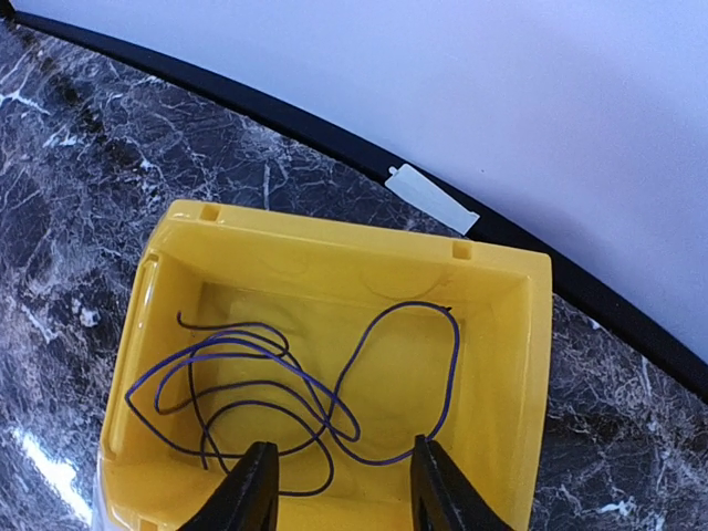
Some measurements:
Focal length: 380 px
How far should the end effector advance along its axis to be level with the yellow bin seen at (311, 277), in cm? Answer in a sentence.

In the gripper's forward direction, the gap from the tips to the yellow bin measures 8.1 cm.

Does the ray from the fingers go within 3.3 cm of the yellow bin? Answer yes or no.

Yes

